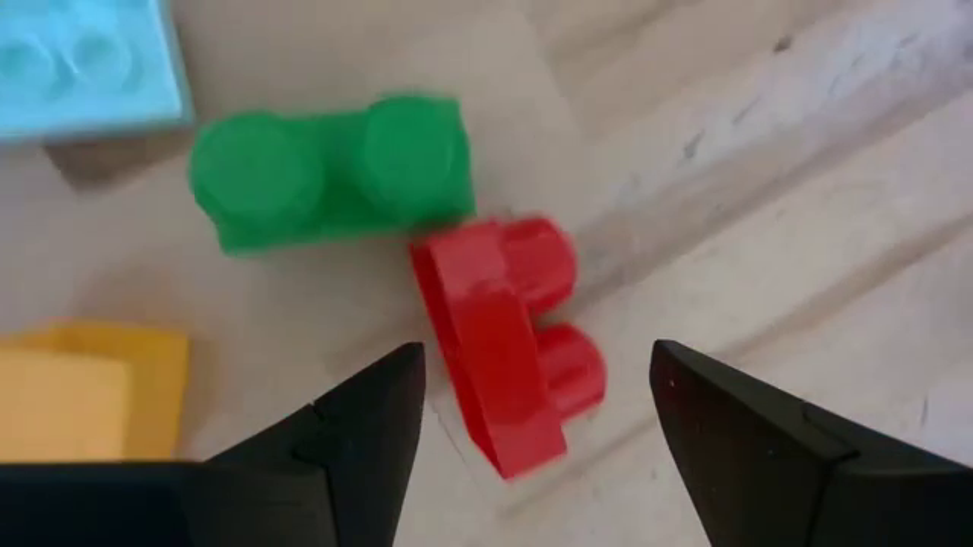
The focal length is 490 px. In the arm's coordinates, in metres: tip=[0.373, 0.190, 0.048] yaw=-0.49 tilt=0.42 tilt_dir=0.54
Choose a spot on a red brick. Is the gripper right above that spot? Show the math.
Red brick: at (510, 357)
Going straight down, the gripper lands at: (524, 354)
Error right in the image: about -0.004 m
Error up in the image: about -0.001 m
Image right, in the arm's axes = (cos(yaw), sin(yaw)) = (cos(-0.49), sin(-0.49)) = (0.882, -0.471)
Image up, in the arm's axes = (-sin(yaw), cos(yaw)) = (0.471, 0.882)
Move = error right * image right + error up * image up = -0.004 * (0.882, -0.471) + (-0.001) * (0.471, 0.882) = (-0.004, 0.001) m
Target = tip + move = (0.373, 0.190) + (-0.004, 0.001) = (0.369, 0.191) m
Distance to move = sqrt((-0.004)^2 + 0.001^2) = 0.004 m
Lined up (within 0.02 m)? 0.004 < 0.02, so yes
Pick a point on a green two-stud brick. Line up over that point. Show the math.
Green two-stud brick: at (327, 170)
Going straight down, the gripper lands at: (524, 354)
Error right in the image: about -0.045 m
Error up in the image: about 0.042 m
Image right, in the arm's axes = (cos(yaw), sin(yaw)) = (cos(-0.49), sin(-0.49)) = (0.882, -0.471)
Image up, in the arm's axes = (-sin(yaw), cos(yaw)) = (0.471, 0.882)
Move = error right * image right + error up * image up = -0.045 * (0.882, -0.471) + 0.042 * (0.471, 0.882) = (-0.020, 0.058) m
Target = tip + move = (0.373, 0.190) + (-0.020, 0.058) = (0.353, 0.248) m
Distance to move = sqrt((-0.020)^2 + 0.058^2) = 0.061 m
Lined up before the move (within 0.02 m)? 0.061 >= 0.02, so no
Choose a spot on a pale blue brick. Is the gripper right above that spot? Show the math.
Pale blue brick: at (84, 63)
Going straight down, the gripper lands at: (524, 354)
Error right in the image: about -0.101 m
Error up in the image: about 0.068 m
Image right, in the arm's axes = (cos(yaw), sin(yaw)) = (cos(-0.49), sin(-0.49)) = (0.882, -0.471)
Image up, in the arm's axes = (-sin(yaw), cos(yaw)) = (0.471, 0.882)
Move = error right * image right + error up * image up = -0.101 * (0.882, -0.471) + 0.068 * (0.471, 0.882) = (-0.057, 0.108) m
Target = tip + move = (0.373, 0.190) + (-0.057, 0.108) = (0.316, 0.298) m
Distance to move = sqrt((-0.057)^2 + 0.108^2) = 0.122 m
Lined up (within 0.02 m)? 0.122 >= 0.02, so no
